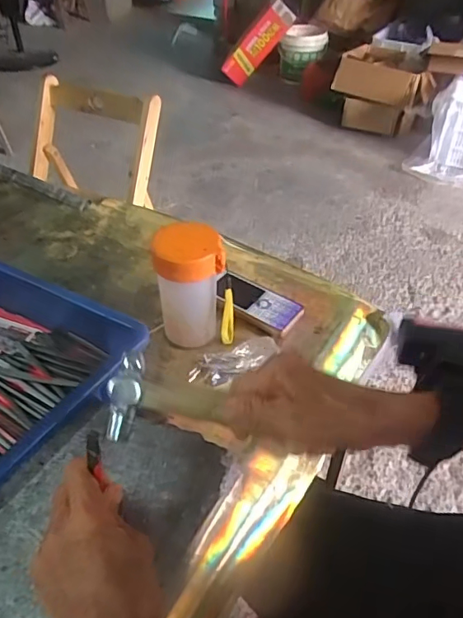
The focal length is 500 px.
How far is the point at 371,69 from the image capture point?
222.1 centimetres

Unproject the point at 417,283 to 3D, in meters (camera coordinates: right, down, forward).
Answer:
(0.561, -0.078, 1.519)

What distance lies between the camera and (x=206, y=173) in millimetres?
2014

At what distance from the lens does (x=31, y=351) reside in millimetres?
500

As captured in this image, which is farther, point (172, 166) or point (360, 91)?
point (360, 91)

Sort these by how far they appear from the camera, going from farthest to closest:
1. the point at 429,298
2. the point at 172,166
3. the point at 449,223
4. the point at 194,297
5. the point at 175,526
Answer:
the point at 172,166 → the point at 449,223 → the point at 429,298 → the point at 194,297 → the point at 175,526

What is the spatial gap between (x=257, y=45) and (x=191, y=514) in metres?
2.756

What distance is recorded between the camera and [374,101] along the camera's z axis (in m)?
2.296

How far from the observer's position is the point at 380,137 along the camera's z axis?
2308 mm

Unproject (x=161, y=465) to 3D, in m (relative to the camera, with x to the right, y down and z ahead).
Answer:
(-0.056, 0.126, 0.400)

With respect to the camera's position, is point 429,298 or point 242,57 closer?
point 429,298

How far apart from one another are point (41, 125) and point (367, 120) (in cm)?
162.8

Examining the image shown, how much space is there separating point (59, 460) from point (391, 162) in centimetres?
200.8

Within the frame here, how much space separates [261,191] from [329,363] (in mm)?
1484

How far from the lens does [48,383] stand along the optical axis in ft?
1.579

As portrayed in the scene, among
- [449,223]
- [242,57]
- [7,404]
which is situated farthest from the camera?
[242,57]

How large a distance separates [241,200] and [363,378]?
1.400 meters

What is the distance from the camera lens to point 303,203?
1.895 m

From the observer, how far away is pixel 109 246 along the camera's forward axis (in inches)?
28.12

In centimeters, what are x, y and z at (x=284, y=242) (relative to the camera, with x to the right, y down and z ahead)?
(17.8, -22.2, 168.3)

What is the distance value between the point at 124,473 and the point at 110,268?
0.346 meters

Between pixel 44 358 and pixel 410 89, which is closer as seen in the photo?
pixel 44 358

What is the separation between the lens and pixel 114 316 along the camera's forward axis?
0.502 meters
